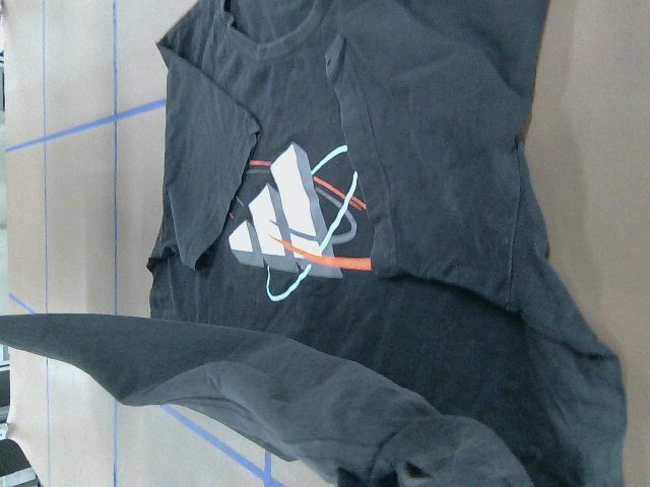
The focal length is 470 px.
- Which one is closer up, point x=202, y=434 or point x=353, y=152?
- point x=353, y=152
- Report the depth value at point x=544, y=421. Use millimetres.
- 261 mm
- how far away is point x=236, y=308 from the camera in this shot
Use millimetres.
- 490 mm
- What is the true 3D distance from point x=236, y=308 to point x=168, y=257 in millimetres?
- 159 mm
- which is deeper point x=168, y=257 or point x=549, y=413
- point x=168, y=257
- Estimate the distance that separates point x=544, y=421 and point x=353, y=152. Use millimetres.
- 224 mm
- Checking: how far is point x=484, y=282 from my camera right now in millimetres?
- 290 mm
